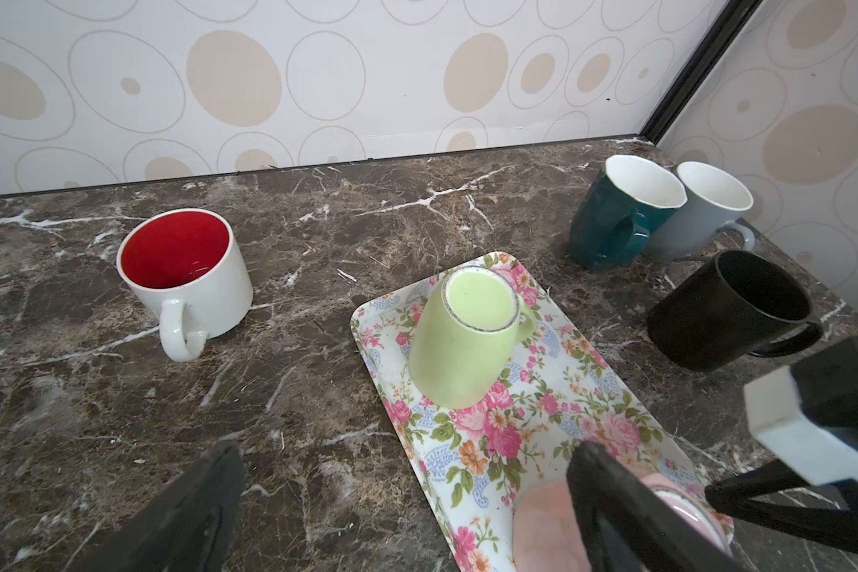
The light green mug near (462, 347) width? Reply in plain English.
The light green mug near (462, 347) is approximately 7.3 centimetres in width.
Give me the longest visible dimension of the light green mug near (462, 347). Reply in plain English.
In real life, the light green mug near (462, 347) is about 11.9 centimetres long.
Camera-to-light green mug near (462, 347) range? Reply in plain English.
Looking through the camera, the light green mug near (462, 347) is about 23.7 centimetres away.
